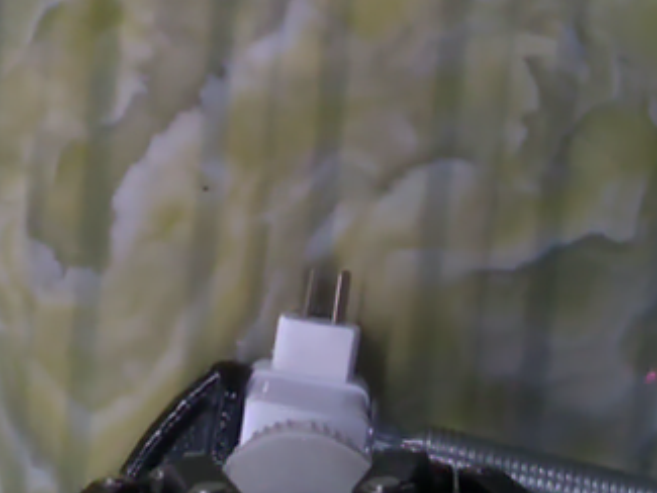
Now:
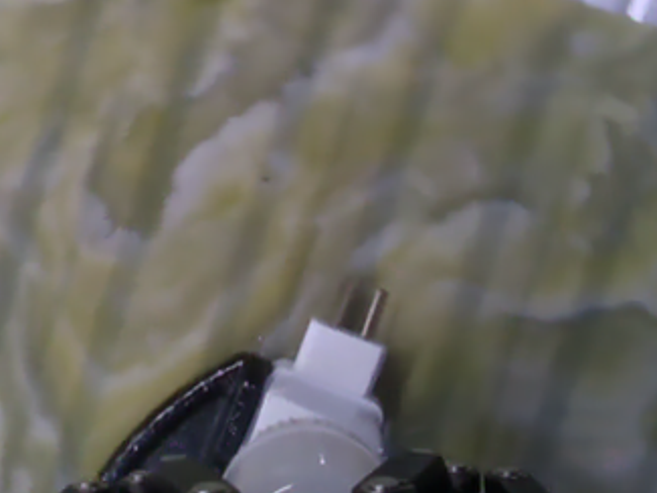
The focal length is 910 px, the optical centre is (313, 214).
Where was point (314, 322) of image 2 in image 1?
[283, 318]
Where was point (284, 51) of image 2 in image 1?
[192, 58]
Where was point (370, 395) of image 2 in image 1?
[353, 377]
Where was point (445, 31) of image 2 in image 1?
[348, 3]
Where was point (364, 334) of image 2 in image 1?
[335, 319]
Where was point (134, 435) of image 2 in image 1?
[127, 465]
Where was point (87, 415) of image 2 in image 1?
[79, 456]
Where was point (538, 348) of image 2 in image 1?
[507, 298]
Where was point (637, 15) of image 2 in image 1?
out of view
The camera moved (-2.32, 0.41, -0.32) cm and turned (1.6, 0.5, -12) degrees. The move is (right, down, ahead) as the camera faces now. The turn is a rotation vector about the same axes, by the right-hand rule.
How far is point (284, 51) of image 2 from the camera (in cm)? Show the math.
In image 1: (192, 58)
Lens distortion: small
Corrected for the turn = (192, 58) rotated by (-1.6, -0.5, 12) degrees = (217, 61)
Shift in x = 217 - 284 = -67 px
Pixels from centre = 217 - 313 = -96 px
Depth = (focal length * move right - pixels from centre * move ahead) / shift = (910 * (-2.32) - (-96) * (-0.32)) / (-67) = (-2111.2 - 30.72) / (-67) = -2141.92 / (-67) = 32.0 cm
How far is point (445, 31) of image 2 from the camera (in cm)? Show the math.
In image 1: (348, 3)
Lens distortion: small
Corrected for the turn = (348, 3) rotated by (-1.6, -0.5, 12) degrees = (380, 40)
Shift in x = 380 - 445 = -65 px
Pixels from centre = 380 - 313 = 67 px
Depth = (focal length * move right - pixels from centre * move ahead) / shift = (910 * (-2.32) - 67 * (-0.32)) / (-65) = (-2111.2 - (-21.44)) / (-65) = -2089.76 / (-65) = 32.2 cm
